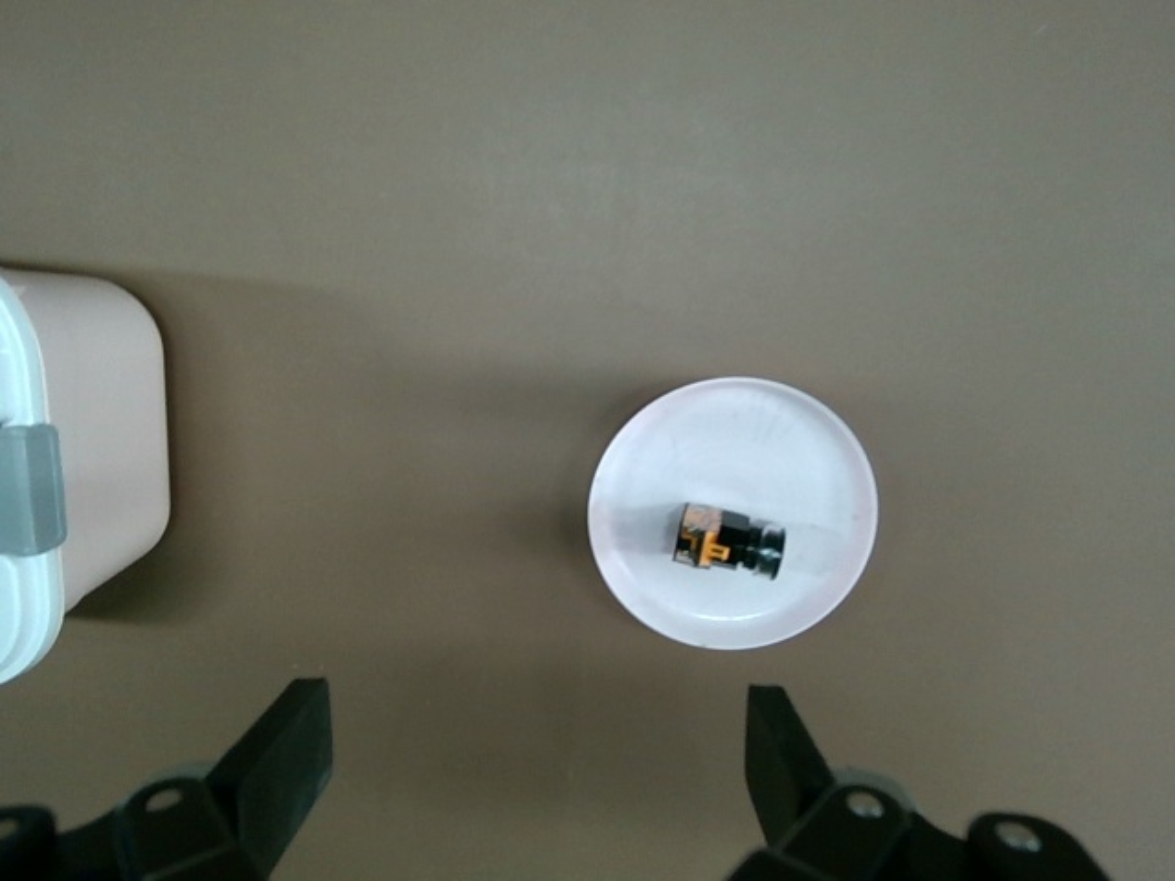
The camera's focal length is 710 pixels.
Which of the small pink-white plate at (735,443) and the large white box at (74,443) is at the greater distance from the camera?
The small pink-white plate

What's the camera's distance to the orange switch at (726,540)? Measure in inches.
About 17.5 in

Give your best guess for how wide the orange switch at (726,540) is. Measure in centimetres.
About 3.4 cm

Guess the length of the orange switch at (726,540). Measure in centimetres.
About 6.5 cm

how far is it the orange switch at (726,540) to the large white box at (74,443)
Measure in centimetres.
About 36.9 cm

